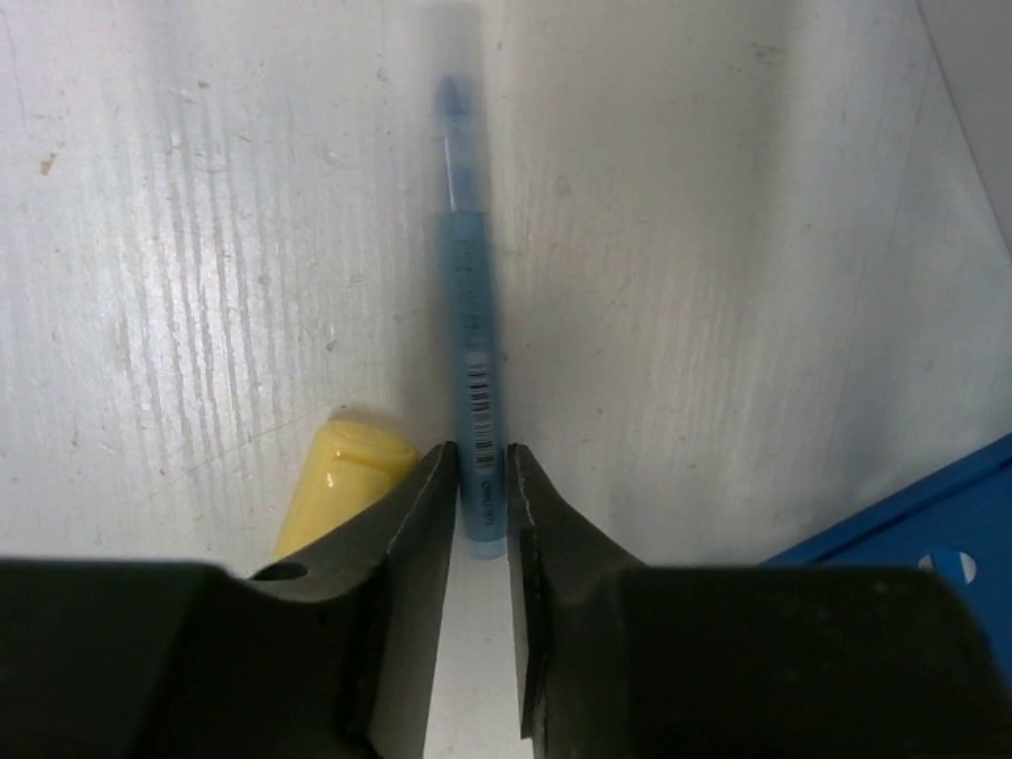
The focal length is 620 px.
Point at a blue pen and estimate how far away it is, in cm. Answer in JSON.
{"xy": [465, 261], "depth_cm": 13.6}
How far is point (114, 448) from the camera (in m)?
0.136
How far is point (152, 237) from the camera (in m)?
0.125
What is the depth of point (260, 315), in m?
0.133
